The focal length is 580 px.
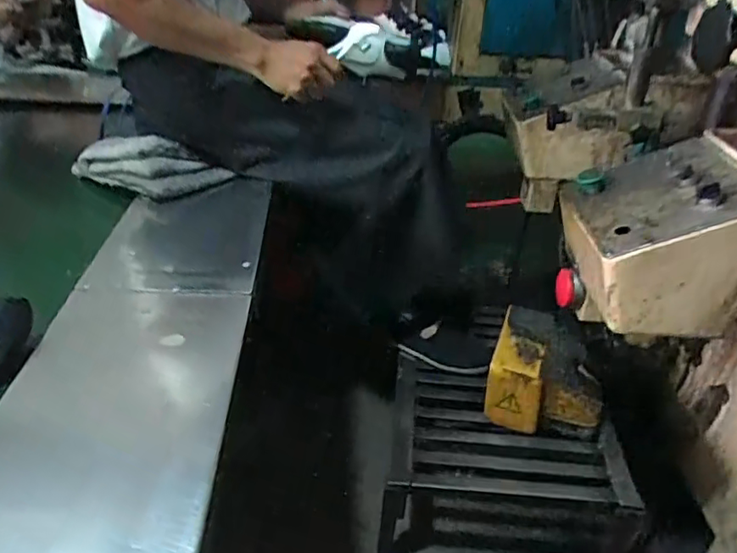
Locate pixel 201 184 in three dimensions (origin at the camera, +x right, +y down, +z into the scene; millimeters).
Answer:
(-278, -153, 962)

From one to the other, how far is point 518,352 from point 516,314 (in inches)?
5.20

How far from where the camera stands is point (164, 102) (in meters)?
0.975

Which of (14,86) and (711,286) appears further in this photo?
(14,86)

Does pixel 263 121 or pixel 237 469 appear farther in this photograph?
pixel 237 469

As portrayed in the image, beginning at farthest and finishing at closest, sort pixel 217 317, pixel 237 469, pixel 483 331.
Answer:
pixel 483 331
pixel 237 469
pixel 217 317

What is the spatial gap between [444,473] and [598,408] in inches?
13.01

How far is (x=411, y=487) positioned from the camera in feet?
3.501

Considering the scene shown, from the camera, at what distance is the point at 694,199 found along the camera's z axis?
0.770 metres

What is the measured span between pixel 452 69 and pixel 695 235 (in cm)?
129.6

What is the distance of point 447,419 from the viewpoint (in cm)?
119.0

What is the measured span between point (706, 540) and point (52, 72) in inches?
78.58

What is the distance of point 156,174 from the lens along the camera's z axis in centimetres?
93.5

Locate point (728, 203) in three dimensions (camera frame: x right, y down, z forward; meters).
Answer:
(0.454, -0.093, 0.730)

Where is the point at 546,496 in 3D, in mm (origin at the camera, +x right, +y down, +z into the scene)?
(336, 415, 1091)

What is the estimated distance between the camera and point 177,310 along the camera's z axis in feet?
2.346

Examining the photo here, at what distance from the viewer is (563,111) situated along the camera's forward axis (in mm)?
1098

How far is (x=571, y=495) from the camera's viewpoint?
1081mm

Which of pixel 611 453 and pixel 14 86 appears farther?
pixel 14 86

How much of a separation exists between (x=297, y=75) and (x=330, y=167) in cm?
28.3

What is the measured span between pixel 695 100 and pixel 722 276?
1.983ft

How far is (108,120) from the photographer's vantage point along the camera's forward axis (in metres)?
1.244

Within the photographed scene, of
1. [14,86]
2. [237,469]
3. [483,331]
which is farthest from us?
[14,86]
